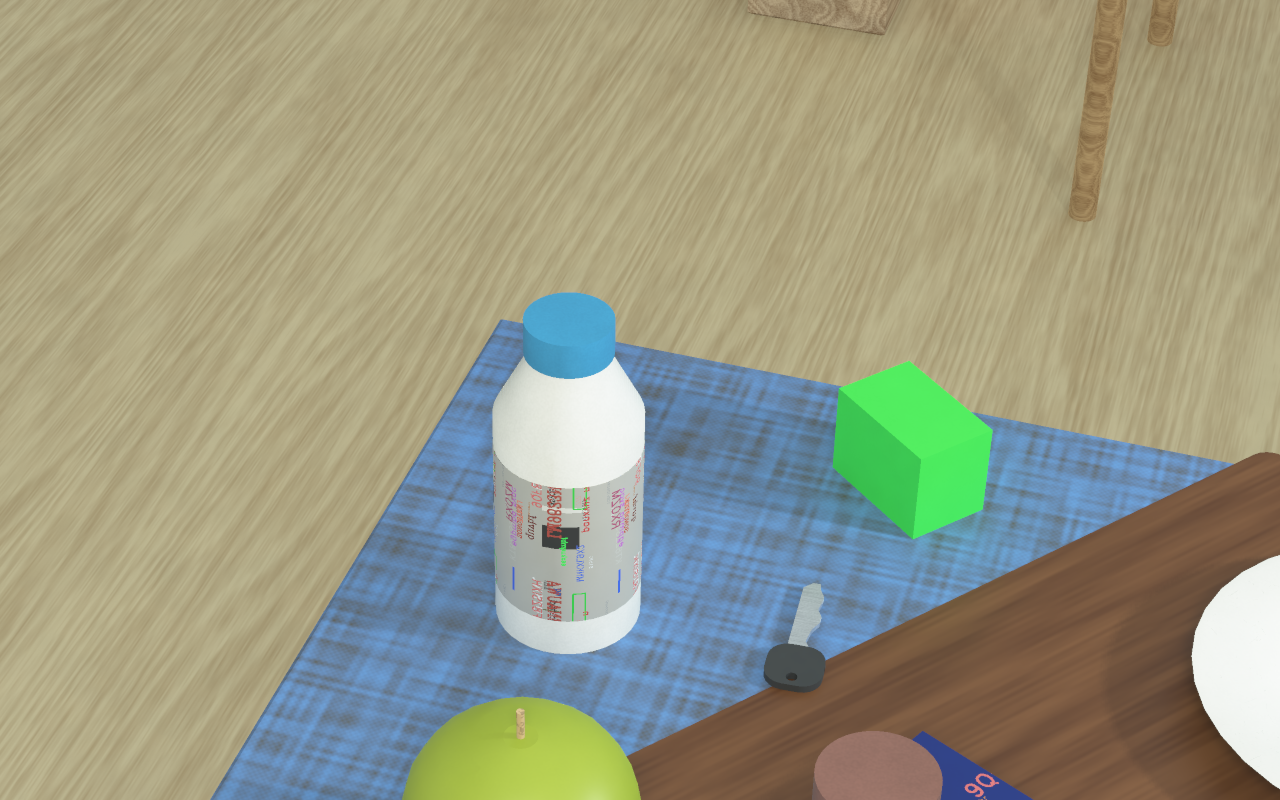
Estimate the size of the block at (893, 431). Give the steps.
Real size: about 6.8 cm
Opposite edges: (843, 386), (980, 509)
Size in the image = sqrt((980 - 843)^2 + (509 - 386)^2) = 184 px
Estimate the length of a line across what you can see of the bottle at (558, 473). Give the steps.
Real size: about 5.0 cm
Opposite edges: (493, 473), (643, 473)
Size in the image = 643 - 493 = 150 px
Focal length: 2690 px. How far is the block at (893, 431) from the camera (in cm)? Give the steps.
Distance from the camera = focal length * real size / size in the image = 2690 * 6.8 / 184 = 99.4 cm
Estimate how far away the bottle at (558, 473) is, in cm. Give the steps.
Distance from the camera = focal length * real size / size in the image = 2690 * 5.0 / 150 = 89.7 cm
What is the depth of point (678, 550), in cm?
96.8
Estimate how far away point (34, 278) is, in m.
2.591
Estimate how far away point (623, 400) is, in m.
0.878
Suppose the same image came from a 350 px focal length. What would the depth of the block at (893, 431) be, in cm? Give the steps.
Distance from the camera = focal length * real size / size in the image = 350 * 6.8 / 184 = 12.9 cm
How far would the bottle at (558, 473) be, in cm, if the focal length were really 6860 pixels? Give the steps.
Distance from the camera = focal length * real size / size in the image = 6860 * 5.0 / 150 = 228.7 cm
